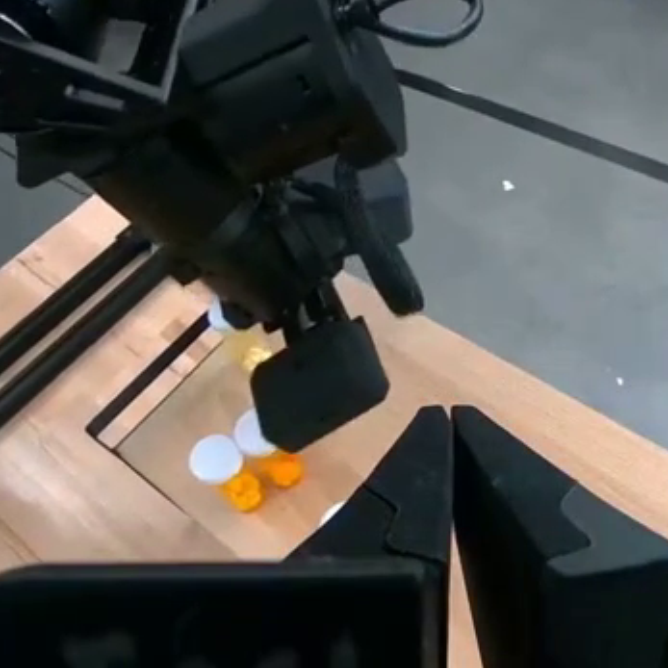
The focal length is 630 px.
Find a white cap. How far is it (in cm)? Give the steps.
Position in the image: (216, 461)
Edges: (191, 473), (235, 448)
Size in the image = sqrt((235 - 191)^2 + (473 - 448)^2) = 51 px
True size ≈ 2.5 cm
Depth = focal length * true size / size in the image = 630 * 2.5 / 51 = 30.9 cm
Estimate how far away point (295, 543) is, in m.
0.360
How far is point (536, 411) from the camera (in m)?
0.392
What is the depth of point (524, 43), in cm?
228.7
